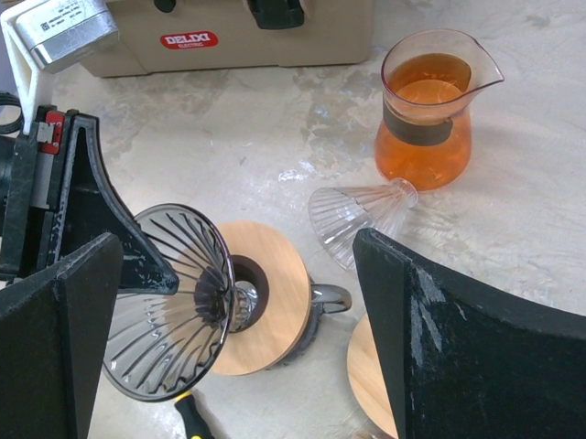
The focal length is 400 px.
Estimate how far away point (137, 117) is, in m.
0.561
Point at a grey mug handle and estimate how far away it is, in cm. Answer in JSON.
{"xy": [331, 296], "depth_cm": 31.2}
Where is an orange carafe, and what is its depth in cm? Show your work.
Pixel: (439, 68)
Endpoints: (398, 176), (459, 32)
Apparent span = sqrt((459 - 398)**2 + (176 - 32)**2) = 156 px
Physical span ~ 12.8 cm
Distance from the camera = focal length * physical span / apparent span = 400 * 12.8 / 156 = 32.8 cm
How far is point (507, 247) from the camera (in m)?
0.348
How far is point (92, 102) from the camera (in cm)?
60.7
